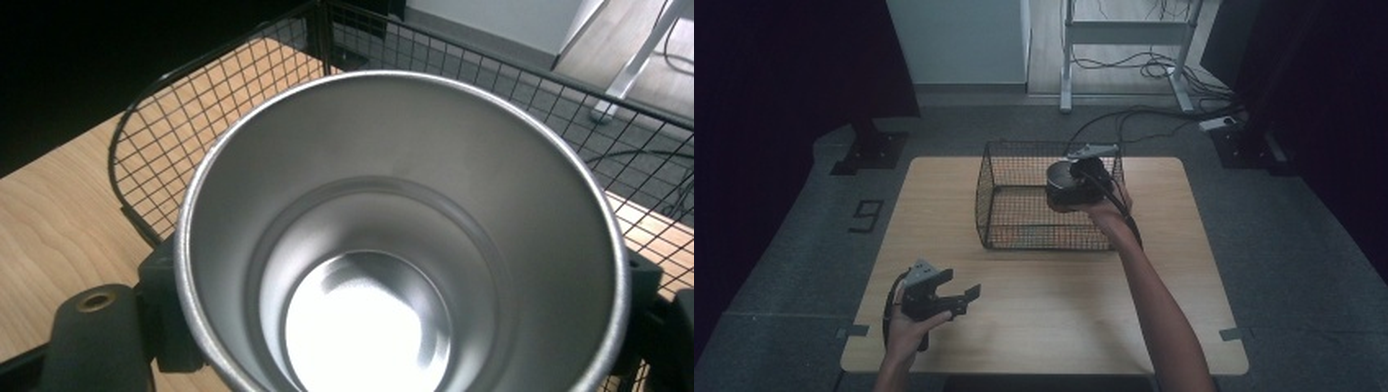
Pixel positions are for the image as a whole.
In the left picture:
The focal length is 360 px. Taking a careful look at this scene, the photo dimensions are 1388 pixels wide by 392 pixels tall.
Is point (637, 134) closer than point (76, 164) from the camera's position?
No

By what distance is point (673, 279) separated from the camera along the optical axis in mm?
277

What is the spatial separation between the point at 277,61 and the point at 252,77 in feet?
0.162

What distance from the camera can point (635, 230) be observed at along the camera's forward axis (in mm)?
324

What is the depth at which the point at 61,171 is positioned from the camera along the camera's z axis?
15.53 inches

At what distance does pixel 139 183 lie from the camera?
37.6 centimetres

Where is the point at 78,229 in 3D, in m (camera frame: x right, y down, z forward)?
(-0.262, 0.032, 0.345)

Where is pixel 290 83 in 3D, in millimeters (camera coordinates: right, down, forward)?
(-74, -153, 480)

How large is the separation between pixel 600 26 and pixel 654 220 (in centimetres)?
181.6

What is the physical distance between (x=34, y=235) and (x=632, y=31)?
2.225 metres

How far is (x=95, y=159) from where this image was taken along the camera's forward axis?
0.405m

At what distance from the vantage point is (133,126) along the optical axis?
438 millimetres

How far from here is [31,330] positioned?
0.937ft

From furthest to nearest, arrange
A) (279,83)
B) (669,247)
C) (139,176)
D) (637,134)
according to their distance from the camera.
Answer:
(637,134) → (279,83) → (139,176) → (669,247)

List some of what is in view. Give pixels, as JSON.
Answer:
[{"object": "cup", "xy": [400, 237]}]

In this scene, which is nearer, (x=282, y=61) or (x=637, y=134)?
(x=282, y=61)

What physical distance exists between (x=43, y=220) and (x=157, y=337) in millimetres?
390

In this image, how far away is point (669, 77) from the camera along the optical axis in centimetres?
148.7
